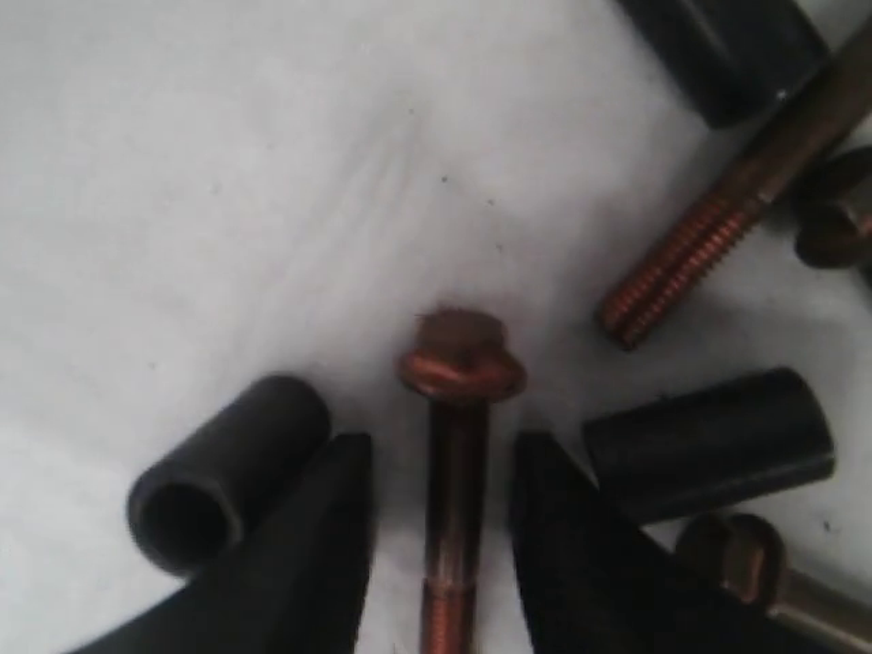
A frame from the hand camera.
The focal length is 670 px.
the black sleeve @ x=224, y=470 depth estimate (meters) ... 0.088
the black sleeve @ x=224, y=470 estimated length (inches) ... 1.4
